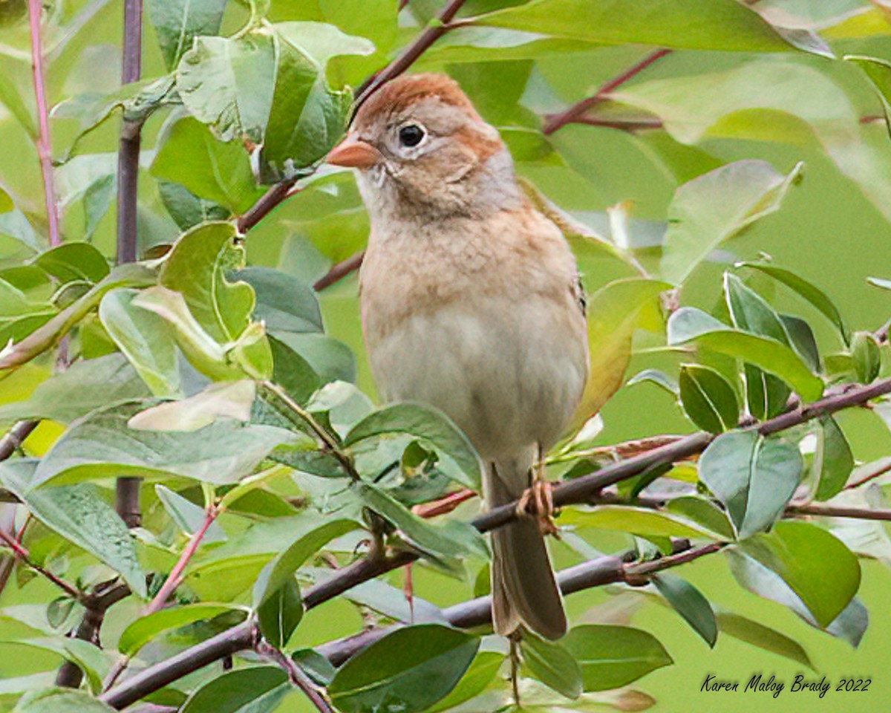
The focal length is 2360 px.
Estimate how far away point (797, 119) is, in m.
0.505
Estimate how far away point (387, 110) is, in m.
0.613
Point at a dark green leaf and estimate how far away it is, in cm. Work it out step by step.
Location: (743, 348)
Edge pixels: (672, 316), (821, 382)
Span in pixels = √((821 - 672)² + (382 - 316)²) = 163 px
True span ≈ 3.0 cm
Distance from the camera = focal length × true span / span in pixels = 2360 × 3.0 / 163 = 43.4 cm
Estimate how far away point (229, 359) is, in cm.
39.7
